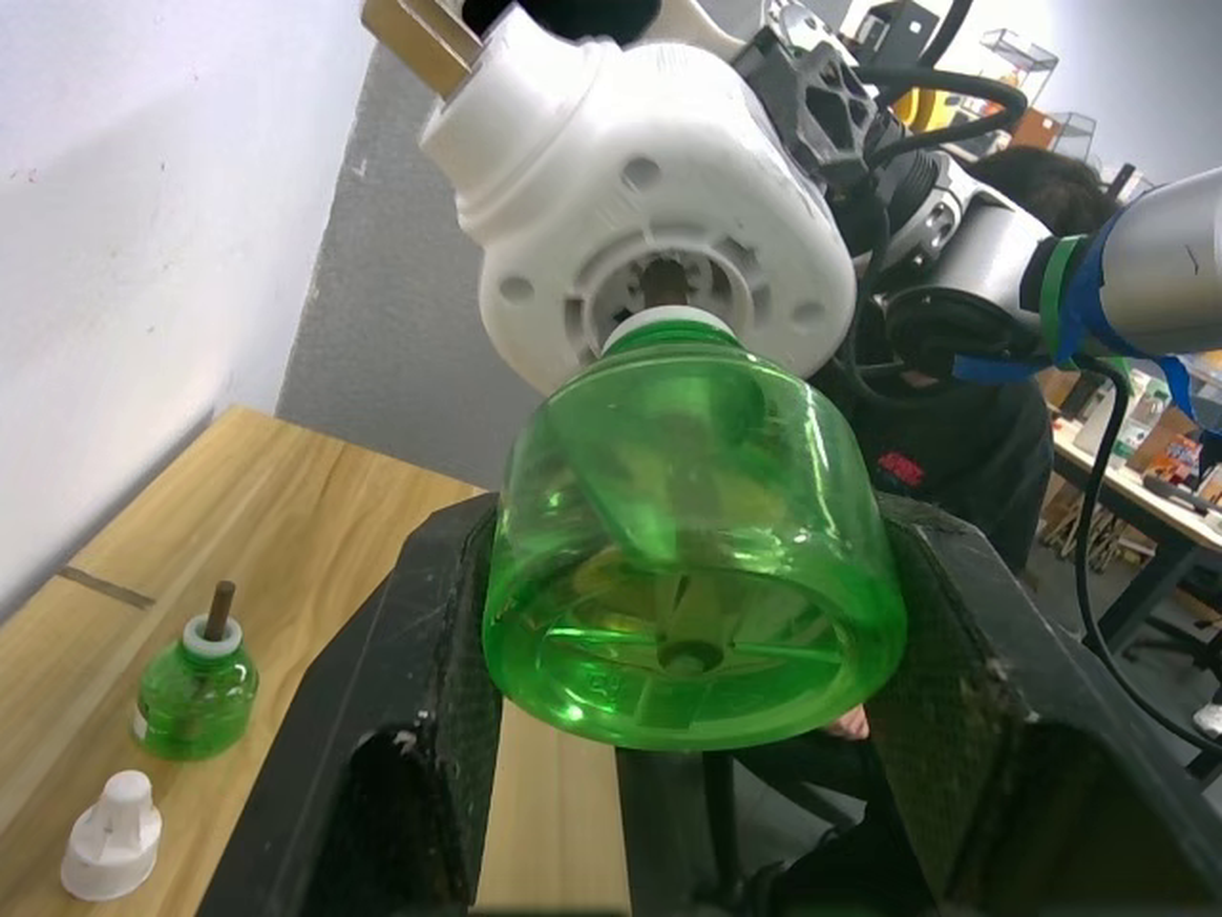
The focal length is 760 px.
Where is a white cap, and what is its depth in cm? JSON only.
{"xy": [105, 833], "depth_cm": 23.8}
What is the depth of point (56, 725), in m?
0.29
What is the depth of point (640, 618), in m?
0.07
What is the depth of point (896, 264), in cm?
30.0
